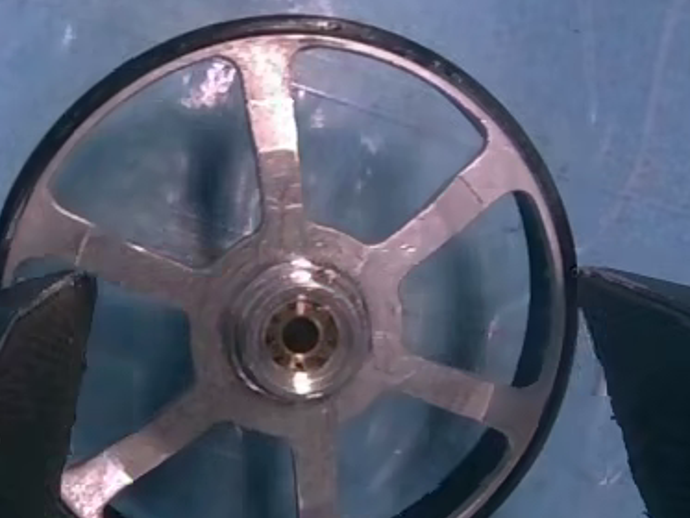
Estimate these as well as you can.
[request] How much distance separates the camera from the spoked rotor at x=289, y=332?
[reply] around 9.5 cm
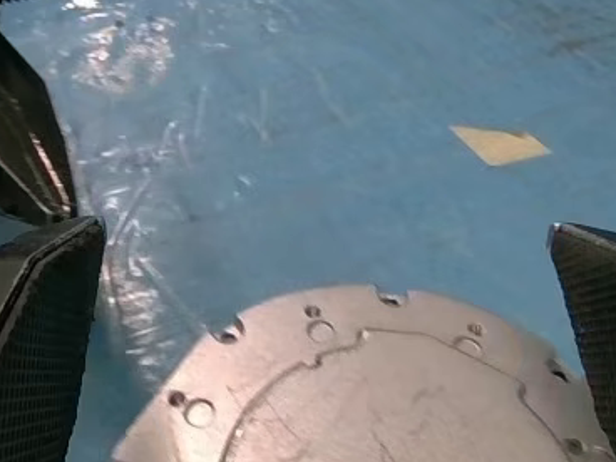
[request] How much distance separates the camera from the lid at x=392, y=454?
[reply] around 8.9 cm
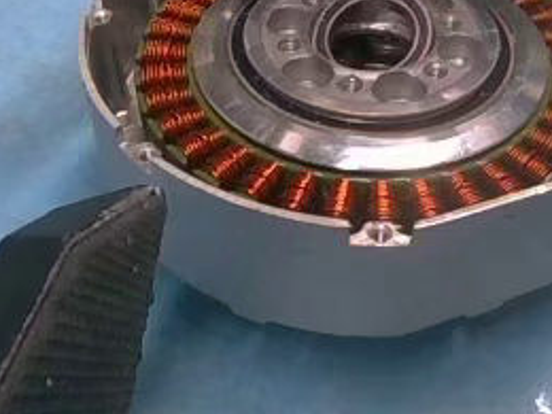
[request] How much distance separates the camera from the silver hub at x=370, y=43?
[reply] around 13.9 cm
